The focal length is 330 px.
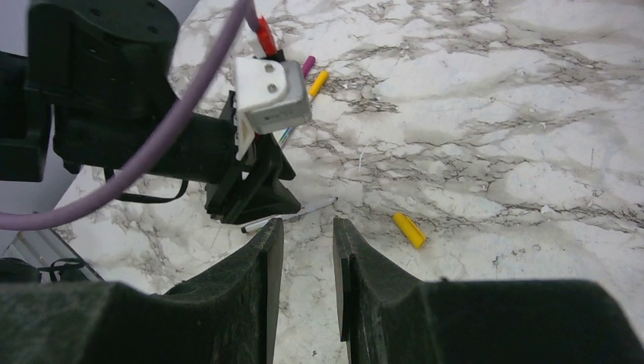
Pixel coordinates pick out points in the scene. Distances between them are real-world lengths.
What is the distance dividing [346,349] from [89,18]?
0.194 m

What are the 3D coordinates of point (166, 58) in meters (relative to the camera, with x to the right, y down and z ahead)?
(-0.093, -0.075, 0.193)

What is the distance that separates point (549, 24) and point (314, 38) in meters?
0.311

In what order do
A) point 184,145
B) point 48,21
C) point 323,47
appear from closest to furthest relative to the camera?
point 48,21 < point 184,145 < point 323,47

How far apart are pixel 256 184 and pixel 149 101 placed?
9.8 centimetres

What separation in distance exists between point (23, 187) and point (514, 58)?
820 mm

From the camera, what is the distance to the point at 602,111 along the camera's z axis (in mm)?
312

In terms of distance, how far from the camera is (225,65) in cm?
57.6

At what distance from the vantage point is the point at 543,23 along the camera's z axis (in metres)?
0.372

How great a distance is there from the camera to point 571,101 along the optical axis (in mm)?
327

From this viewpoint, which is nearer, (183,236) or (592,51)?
(592,51)

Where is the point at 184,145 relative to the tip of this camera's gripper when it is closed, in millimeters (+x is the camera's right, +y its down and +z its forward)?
(-98, -47, 97)

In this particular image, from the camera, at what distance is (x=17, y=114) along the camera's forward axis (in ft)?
0.635

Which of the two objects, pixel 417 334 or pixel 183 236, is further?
pixel 183 236

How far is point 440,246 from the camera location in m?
0.322

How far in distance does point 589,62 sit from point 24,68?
486 millimetres

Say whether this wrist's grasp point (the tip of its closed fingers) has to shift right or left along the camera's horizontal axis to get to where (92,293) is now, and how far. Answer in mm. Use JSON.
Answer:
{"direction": "left", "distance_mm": 17}

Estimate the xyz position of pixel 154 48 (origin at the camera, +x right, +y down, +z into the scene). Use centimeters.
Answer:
(-9.4, -7.6, 18.1)

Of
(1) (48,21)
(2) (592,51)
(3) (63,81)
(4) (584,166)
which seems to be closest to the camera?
(1) (48,21)

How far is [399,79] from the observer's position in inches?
16.57

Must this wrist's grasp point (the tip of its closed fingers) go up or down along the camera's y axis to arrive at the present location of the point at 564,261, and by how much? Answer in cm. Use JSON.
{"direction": "down", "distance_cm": 4.7}

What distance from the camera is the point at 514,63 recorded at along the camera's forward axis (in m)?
0.367

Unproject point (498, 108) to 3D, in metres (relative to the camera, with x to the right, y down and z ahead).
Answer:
(0.188, -0.083, 0.354)

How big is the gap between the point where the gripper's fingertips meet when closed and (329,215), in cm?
23.4

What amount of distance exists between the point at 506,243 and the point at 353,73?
0.288 metres

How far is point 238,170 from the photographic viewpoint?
0.256 metres

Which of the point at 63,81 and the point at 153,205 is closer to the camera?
the point at 63,81
